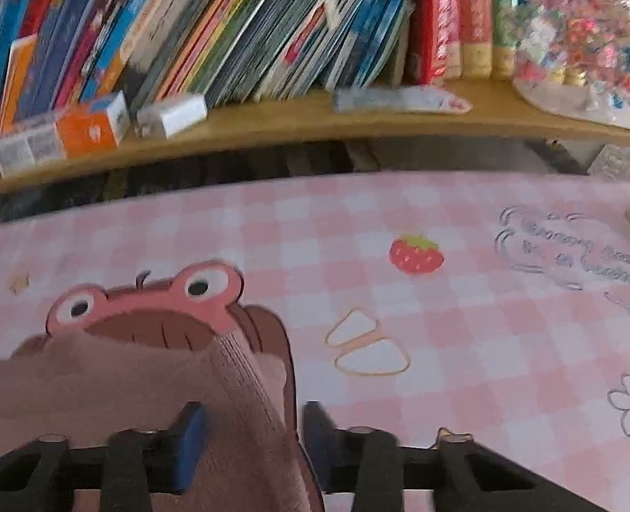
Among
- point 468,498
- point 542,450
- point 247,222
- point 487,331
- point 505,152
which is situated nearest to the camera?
point 468,498

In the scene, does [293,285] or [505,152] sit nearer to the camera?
[293,285]

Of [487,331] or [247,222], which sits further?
[247,222]

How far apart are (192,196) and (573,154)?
21.94 inches

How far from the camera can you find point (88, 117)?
0.337 metres

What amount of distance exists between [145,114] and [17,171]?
5.96 inches

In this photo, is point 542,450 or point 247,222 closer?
point 542,450

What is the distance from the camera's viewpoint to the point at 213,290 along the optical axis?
261mm

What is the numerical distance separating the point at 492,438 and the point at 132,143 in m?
0.364

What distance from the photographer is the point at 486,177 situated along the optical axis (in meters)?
0.355

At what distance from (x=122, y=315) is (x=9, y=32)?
0.335m

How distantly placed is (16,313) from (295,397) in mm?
216

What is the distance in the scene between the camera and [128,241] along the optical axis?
308mm

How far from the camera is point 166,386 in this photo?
166 millimetres

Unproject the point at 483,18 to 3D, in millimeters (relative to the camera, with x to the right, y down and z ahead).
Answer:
(200, -273, 405)

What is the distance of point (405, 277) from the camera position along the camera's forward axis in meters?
0.263

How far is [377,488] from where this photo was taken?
6.8 centimetres

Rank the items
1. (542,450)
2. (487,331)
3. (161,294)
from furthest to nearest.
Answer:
(161,294) > (487,331) > (542,450)

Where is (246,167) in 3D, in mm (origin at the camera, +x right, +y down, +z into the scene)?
(-84, -113, 529)

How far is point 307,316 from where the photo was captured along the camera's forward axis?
0.794 ft

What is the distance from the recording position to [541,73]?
359 mm

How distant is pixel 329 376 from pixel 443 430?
6.4cm

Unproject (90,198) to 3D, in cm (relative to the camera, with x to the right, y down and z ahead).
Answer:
(-26.9, -7.7, 46.4)
